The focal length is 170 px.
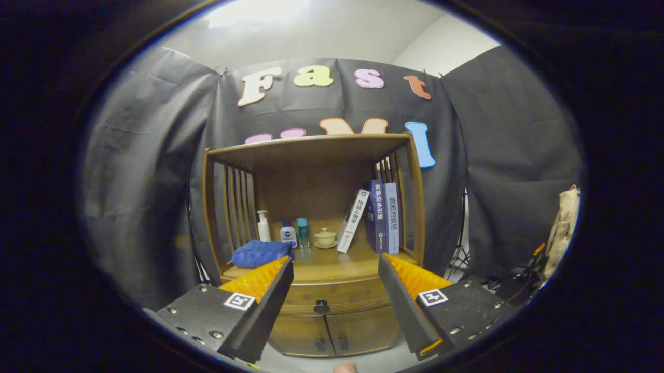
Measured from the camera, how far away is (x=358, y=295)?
34.0 centimetres

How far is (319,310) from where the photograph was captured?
0.307 m

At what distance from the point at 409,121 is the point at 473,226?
0.914 m

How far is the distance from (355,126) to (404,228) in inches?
23.51

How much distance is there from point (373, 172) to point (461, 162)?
67.6cm

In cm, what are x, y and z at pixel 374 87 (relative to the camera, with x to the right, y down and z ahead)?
(23.9, -74.3, 82.7)

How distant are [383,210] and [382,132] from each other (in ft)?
1.669

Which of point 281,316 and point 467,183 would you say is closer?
point 281,316

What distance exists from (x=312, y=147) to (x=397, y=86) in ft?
3.026

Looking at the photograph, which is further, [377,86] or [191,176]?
[377,86]

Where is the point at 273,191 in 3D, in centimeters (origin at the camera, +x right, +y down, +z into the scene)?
(-26.5, -0.8, 69.1)

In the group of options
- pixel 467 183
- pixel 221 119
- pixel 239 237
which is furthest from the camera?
pixel 467 183

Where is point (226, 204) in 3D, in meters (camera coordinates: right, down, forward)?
(-0.324, 0.037, 0.429)

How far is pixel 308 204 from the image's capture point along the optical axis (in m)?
0.703

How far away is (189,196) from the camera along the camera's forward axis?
0.596 meters

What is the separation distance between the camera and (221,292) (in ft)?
0.198

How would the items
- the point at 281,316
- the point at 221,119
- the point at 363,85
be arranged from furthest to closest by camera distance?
the point at 363,85, the point at 221,119, the point at 281,316

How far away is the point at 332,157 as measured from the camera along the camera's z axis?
562 mm

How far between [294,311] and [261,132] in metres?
0.845

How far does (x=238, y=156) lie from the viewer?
1.344 ft

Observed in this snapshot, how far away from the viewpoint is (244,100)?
0.739m

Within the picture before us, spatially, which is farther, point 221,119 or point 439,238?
point 439,238

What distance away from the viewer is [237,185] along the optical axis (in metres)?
0.534
